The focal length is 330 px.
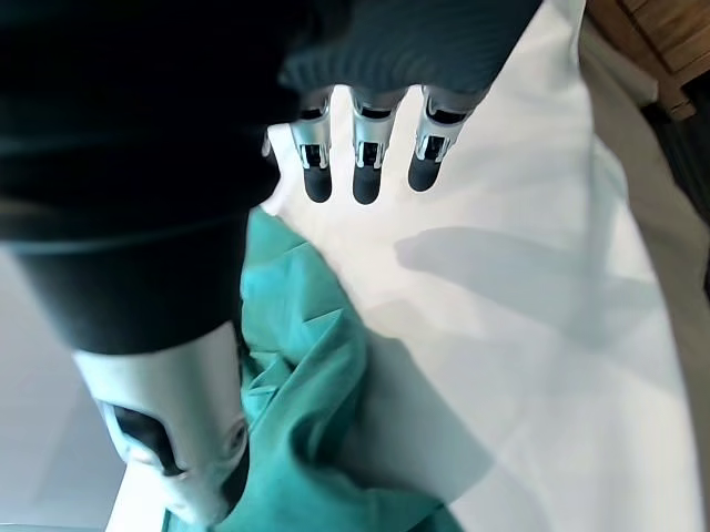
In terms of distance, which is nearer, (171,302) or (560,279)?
(171,302)

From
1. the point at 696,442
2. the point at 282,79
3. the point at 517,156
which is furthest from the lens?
the point at 517,156

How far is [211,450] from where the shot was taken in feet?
0.252

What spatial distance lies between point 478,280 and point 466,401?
76mm

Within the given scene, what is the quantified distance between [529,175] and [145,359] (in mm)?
244

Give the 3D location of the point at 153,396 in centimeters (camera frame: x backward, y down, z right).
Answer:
(-6.5, 2.3, -3.7)

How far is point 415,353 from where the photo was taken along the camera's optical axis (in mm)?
224

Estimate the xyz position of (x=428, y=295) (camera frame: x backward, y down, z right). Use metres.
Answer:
(-0.232, 0.011, 0.057)

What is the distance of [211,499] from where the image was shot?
0.283 feet

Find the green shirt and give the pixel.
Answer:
[305,389]

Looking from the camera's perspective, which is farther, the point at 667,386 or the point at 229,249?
the point at 667,386

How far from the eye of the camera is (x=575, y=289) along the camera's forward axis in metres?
0.196

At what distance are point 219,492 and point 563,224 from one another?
226 millimetres

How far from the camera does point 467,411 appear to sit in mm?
198

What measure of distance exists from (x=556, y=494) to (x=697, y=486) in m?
0.060

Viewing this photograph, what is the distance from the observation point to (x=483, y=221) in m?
0.229

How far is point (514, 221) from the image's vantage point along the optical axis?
22.1 centimetres

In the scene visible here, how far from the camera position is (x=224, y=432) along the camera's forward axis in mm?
77
